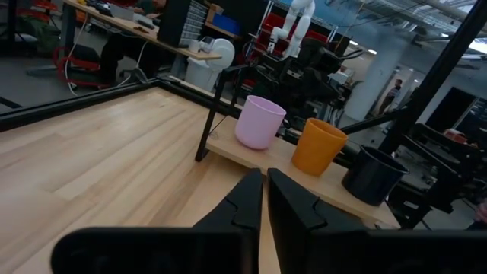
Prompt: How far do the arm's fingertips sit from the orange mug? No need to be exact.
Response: 398 millimeters

